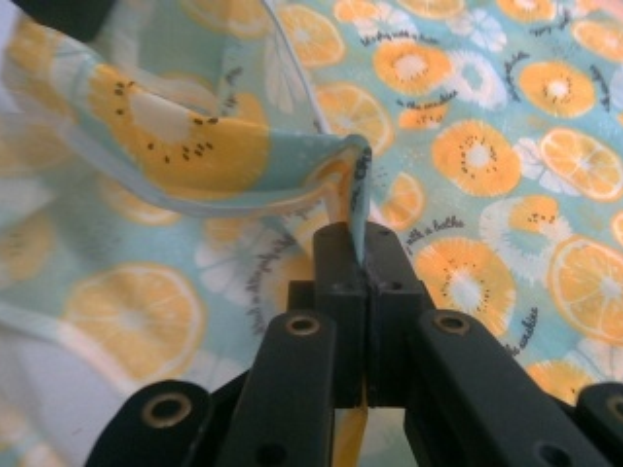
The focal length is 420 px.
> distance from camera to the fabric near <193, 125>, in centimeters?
The depth is 11.0 cm.
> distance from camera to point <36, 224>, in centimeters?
The depth is 16.7 cm.
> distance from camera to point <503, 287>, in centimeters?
The depth is 18.3 cm.
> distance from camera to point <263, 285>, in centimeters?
The depth is 17.1 cm.
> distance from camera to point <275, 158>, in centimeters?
The depth is 11.5 cm.
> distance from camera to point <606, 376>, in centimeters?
The depth is 17.0 cm.
